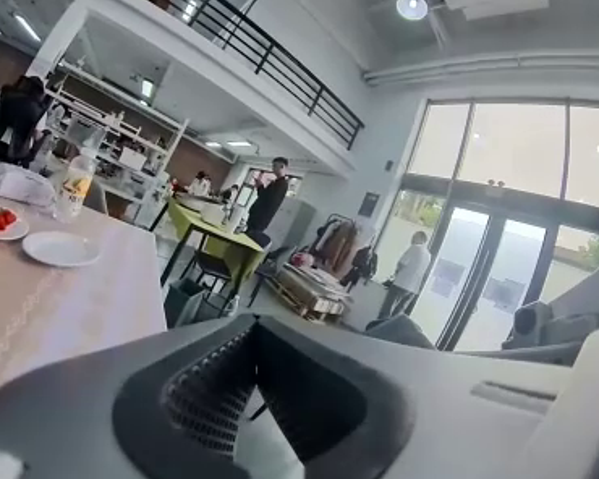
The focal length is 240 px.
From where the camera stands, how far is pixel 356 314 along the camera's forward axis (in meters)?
3.752

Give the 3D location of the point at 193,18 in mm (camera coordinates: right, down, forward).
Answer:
(-1424, -3144, 2399)

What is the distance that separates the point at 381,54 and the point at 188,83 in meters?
4.208

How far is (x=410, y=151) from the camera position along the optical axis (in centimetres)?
430.6

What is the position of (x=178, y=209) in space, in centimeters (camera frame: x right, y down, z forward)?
(-90.3, -20.9, 168.1)

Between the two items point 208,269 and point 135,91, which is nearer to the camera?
point 208,269

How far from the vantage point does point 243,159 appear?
5.333m

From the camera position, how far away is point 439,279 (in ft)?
11.814

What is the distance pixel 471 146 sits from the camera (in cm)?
361.5

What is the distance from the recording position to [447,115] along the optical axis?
13.117 feet

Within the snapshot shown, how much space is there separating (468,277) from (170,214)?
3.883m

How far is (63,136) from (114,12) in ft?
5.605

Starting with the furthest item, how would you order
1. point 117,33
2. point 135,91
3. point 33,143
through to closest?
point 135,91 > point 117,33 > point 33,143

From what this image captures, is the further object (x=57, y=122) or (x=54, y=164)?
(x=54, y=164)

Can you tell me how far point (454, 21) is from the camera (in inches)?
113.70

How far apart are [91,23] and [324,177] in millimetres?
5113

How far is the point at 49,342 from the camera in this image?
0.194 m

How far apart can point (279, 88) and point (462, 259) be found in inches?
155.19

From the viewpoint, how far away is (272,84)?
345.1 centimetres

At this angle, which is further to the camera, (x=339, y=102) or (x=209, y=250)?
(x=339, y=102)

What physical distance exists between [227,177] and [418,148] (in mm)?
4144

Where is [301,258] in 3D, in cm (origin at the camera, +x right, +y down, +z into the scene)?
(4.2, 30.0, 394.8)

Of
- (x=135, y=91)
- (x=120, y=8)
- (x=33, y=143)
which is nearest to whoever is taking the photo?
(x=33, y=143)
